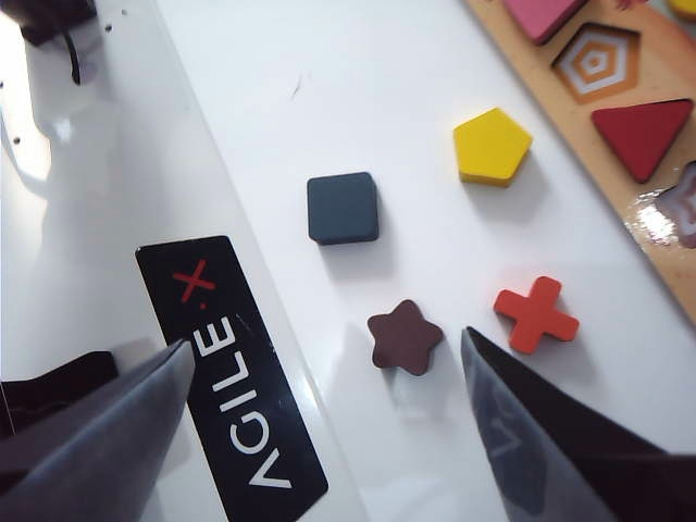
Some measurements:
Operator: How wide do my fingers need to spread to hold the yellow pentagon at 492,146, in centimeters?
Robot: About 3.3 cm.
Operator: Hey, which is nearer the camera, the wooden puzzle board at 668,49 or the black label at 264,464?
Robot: The wooden puzzle board.
